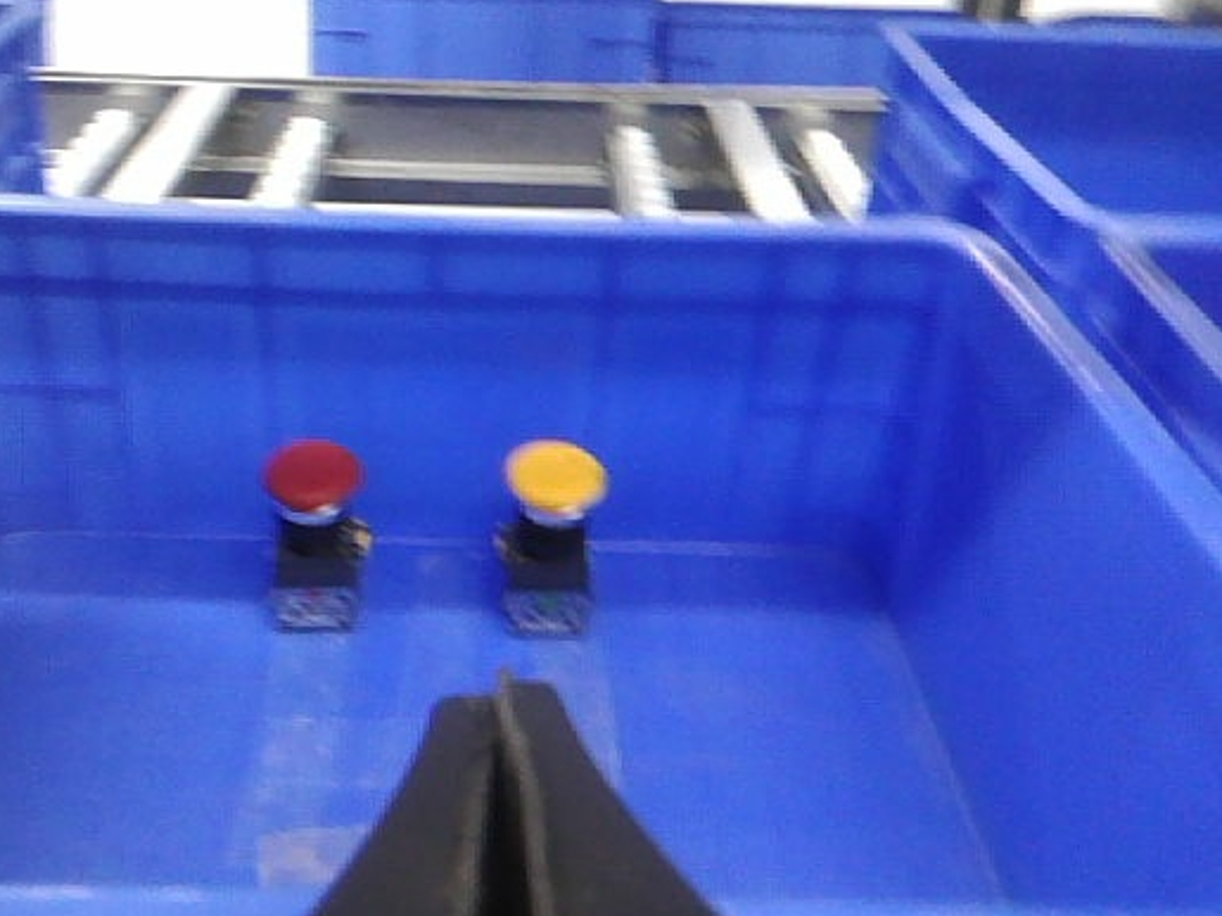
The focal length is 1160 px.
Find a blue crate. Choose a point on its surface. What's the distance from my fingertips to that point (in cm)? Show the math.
Where the fingertips would meet: at (498, 774), depth ≈ 11.7 cm
Blue crate: at (390, 20), depth ≈ 101.9 cm
Forward = object depth - fingertip depth = 101.9 - 11.7 = 90.2 cm
Right of the fingertips ≈ -8.9 cm
Down from the fingertips ≈ -41.5 cm
Total distance = sqrt(forward^2 + right^2 + down^2) = sqrt(90.2^2 + (-8.9)^2 + (-41.5)^2) = 99.7 cm
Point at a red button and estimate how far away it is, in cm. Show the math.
Position in the image: (309, 473)
Opposite edges: (264, 475), (361, 475)
Span in the image = 361 - 264 = 97 px
Physical span ≈ 3.5 cm
Distance = focal length * physical span / span in the image = 1160 * 3.5 / 97 = 41.9 cm
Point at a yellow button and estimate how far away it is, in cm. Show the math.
Position in the image: (558, 478)
Opposite edges: (506, 462), (604, 491)
Span in the image = sqrt((604 - 506)^2 + (491 - 462)^2) = 102 px
Physical span ≈ 3.8 cm
Distance = focal length * physical span / span in the image = 1160 * 3.8 / 102 = 43.2 cm
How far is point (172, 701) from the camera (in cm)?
42.3
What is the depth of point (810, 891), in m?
0.362
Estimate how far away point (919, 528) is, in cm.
44.1
